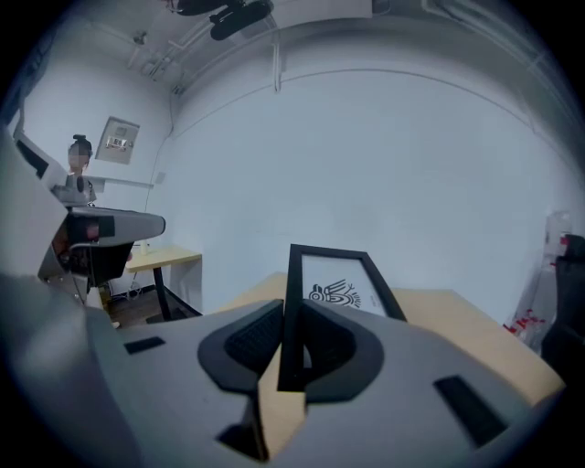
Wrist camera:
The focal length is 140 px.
Tell me how far it is between the spot at (x=272, y=128) and the spot at (x=223, y=173). Measure in cm. Answer: Around 40.5 cm.
In this picture, how far from the camera is the spot at (x=214, y=194), in cm? Answer: About 81.0 cm.
Say which is more distant from the camera: the spot at (x=321, y=243) or the spot at (x=223, y=173). Answer: I'd go with the spot at (x=223, y=173).
